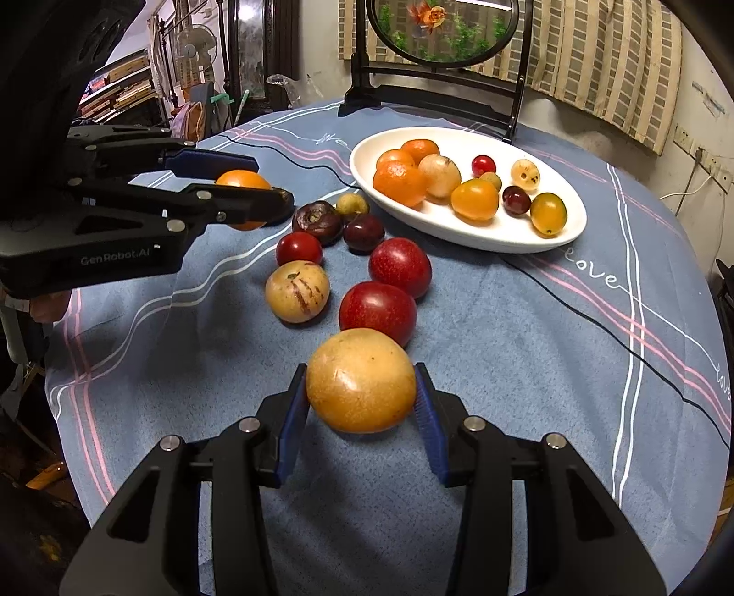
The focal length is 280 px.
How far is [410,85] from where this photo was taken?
1005 millimetres

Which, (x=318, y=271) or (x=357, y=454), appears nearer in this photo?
(x=357, y=454)

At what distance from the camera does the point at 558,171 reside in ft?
1.093

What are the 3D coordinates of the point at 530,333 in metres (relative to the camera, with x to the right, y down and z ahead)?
(0.108, 0.022, 0.158)

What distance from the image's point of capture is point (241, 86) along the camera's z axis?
133.8cm

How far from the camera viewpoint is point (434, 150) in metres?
0.271

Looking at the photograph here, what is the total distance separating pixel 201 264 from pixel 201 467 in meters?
0.186

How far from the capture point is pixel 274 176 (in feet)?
0.992

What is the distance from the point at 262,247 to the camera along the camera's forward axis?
22.1cm

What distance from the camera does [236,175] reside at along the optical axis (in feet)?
0.428

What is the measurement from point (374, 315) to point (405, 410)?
4.9 centimetres

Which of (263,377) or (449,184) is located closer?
(263,377)

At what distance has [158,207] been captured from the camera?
0.080m

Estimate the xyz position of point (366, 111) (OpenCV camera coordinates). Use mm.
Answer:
(6, -397, 501)

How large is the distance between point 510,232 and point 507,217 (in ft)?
0.079

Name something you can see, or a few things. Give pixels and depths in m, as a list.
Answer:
- striped pale fruit (297,291): 0.154 m

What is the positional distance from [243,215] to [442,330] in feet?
0.423

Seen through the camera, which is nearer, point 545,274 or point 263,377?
point 263,377
